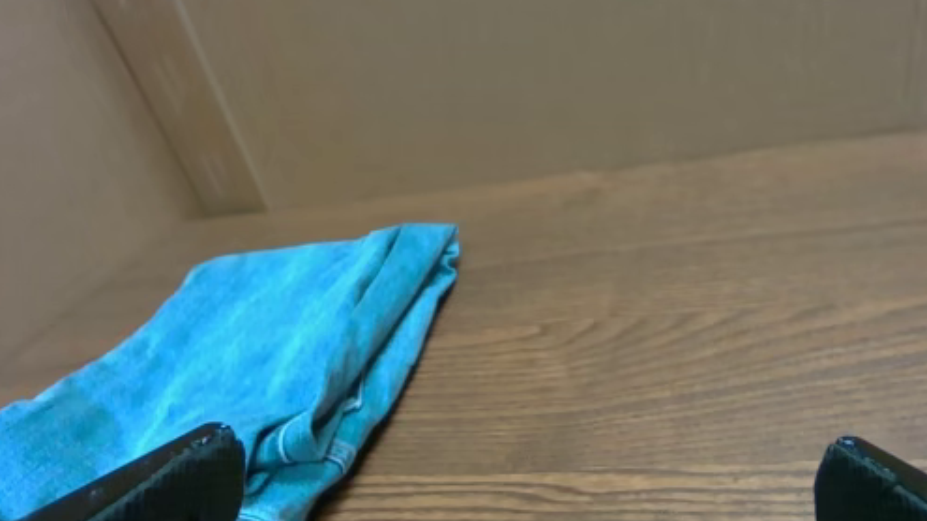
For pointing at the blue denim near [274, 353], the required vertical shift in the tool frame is down.
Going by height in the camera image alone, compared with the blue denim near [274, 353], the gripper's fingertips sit lower.
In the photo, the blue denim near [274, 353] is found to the left of the gripper.
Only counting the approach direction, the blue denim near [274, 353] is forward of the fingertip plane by 23.8 centimeters.
